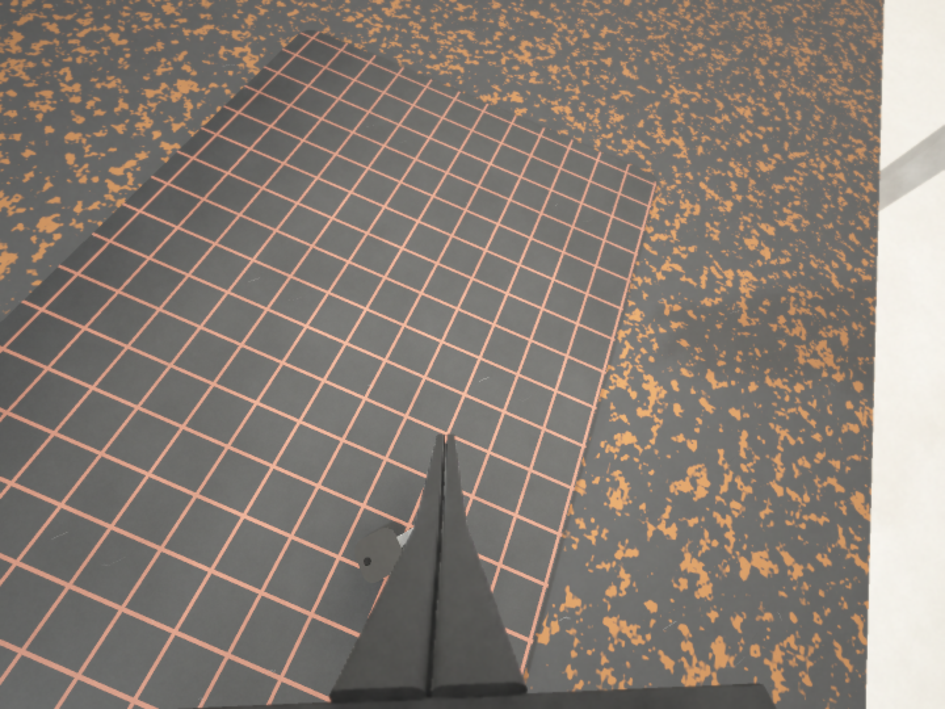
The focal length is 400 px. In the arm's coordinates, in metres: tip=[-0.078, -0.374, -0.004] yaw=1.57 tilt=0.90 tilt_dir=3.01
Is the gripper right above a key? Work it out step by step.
Key: at (379, 553)
Going straight down, the gripper lands at: (431, 467)
Gap right in the image ≈ -0.027 m
Gap up in the image ≈ -0.043 m
Image right, in the arm's axes = (cos(yaw), sin(yaw)) = (cos(1.57), sin(1.57)) = (0.001, 1.000)
Image up, in the arm's axes = (-sin(yaw), cos(yaw)) = (-1.000, 0.001)
Move = gap right × image right + gap up × image up = -0.027 × (0.001, 1.000) + (-0.043) × (-1.000, 0.001) = (0.043, -0.027) m
Goal = tip + move = (-0.078, -0.374) + (0.043, -0.027) = (-0.035, -0.401) m
Distance to move = √(0.043² + (-0.027)²) = 0.051 m
Lined up (within 0.02 m)? 0.051 ≥ 0.02, so no
